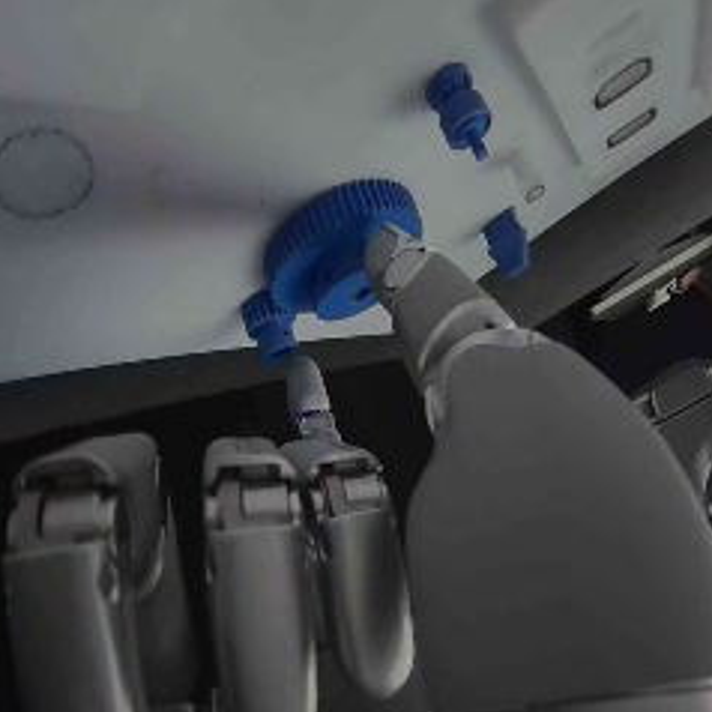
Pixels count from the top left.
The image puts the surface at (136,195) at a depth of 9.4 centimeters.
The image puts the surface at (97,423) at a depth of 19.3 centimeters.
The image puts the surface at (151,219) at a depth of 10.4 centimeters.
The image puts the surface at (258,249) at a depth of 14.1 centimeters.
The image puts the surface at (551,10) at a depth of 7.8 centimeters.
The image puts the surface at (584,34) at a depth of 8.7 centimeters.
